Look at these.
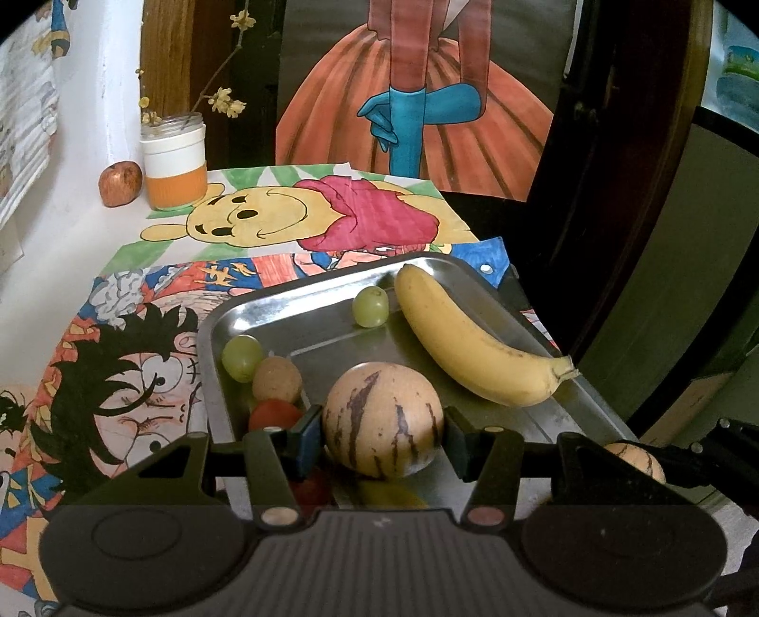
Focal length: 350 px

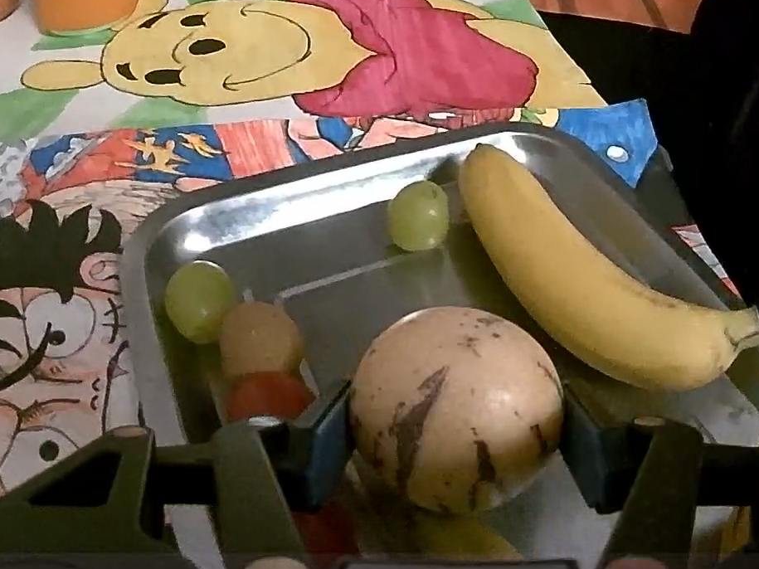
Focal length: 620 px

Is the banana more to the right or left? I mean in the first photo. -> right
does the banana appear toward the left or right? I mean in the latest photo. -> right
